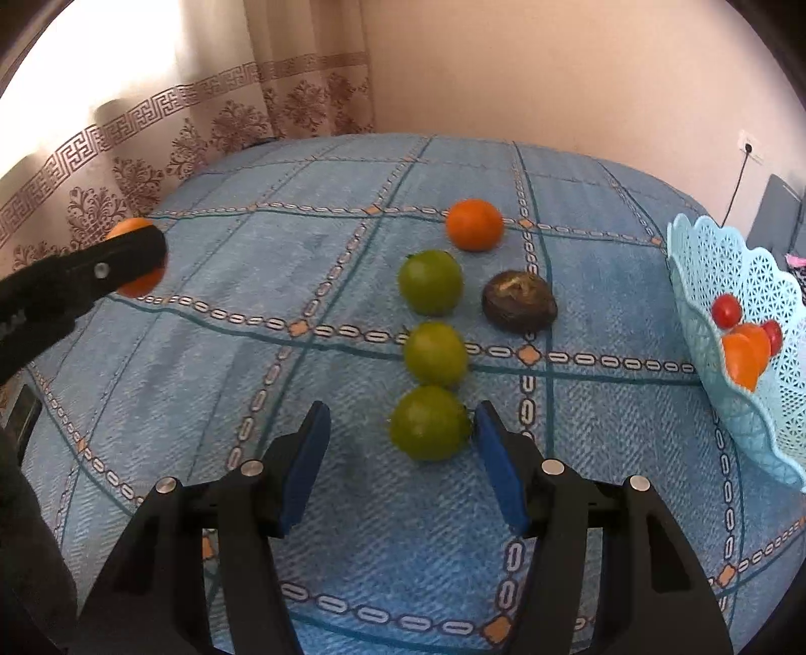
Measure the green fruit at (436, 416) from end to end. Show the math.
Actual size ~ 2.9 cm
Edges: (408, 455), (453, 395)
Apparent size = sqrt((453 - 408)**2 + (455 - 395)**2) = 75 px
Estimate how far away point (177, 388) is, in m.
0.145
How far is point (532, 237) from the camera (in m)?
0.212
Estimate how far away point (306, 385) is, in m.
0.146
